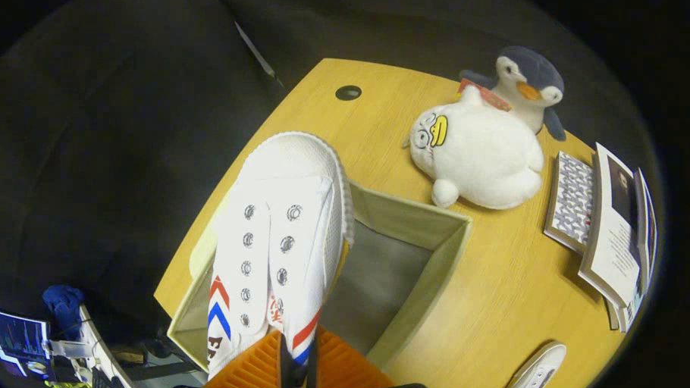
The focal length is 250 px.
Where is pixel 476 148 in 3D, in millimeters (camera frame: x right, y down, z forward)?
(161, -68, 270)

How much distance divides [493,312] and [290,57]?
0.915 m

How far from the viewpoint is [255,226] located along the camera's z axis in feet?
0.393

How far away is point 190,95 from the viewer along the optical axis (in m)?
0.608

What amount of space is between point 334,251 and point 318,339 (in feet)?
0.174

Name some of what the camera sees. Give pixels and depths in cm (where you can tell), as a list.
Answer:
- table (511, 305)
- open storage box (412, 251): 32.6 cm

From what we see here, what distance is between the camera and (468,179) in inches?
11.31

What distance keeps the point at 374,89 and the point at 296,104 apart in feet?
0.603

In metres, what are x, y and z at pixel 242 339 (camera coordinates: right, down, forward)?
(-0.054, 0.091, 0.105)

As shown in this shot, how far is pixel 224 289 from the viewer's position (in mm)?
117

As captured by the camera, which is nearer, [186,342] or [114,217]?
[186,342]

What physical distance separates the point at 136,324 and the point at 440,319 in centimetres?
120.4

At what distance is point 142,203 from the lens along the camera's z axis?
1.967 feet

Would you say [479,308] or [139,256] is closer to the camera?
[479,308]

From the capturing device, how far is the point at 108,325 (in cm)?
52.2

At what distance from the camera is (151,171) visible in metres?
0.598

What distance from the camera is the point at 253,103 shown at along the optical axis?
81.5cm

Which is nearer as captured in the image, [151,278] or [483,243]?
[483,243]
